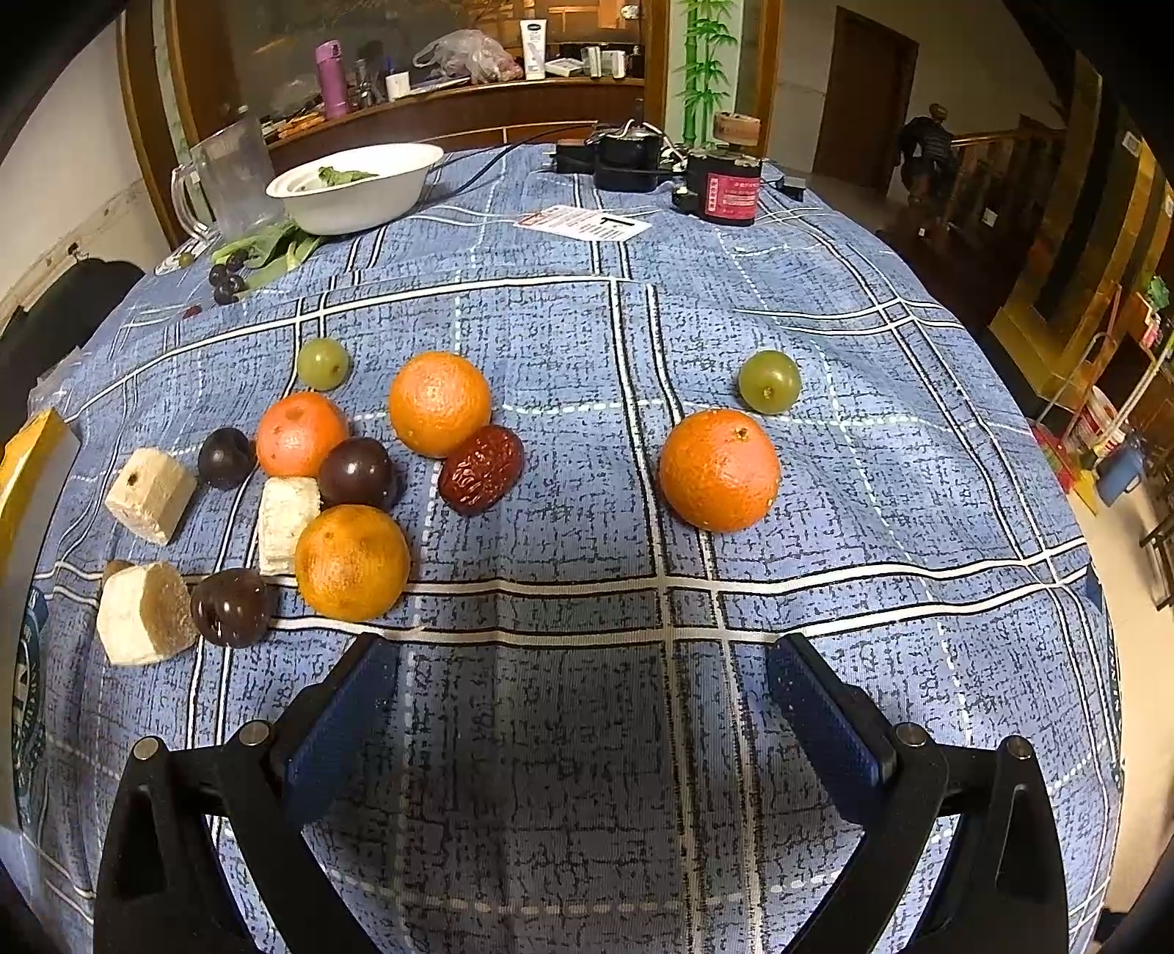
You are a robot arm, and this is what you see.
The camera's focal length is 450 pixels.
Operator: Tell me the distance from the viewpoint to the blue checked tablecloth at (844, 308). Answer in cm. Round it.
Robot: About 20 cm.
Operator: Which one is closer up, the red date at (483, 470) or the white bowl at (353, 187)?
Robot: The red date.
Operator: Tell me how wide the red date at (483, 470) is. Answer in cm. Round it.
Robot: About 2 cm.
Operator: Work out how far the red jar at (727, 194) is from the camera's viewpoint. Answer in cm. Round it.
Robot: About 25 cm.
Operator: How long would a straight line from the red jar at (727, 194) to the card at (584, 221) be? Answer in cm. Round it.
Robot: About 11 cm.
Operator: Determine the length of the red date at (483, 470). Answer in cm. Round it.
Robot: About 3 cm.
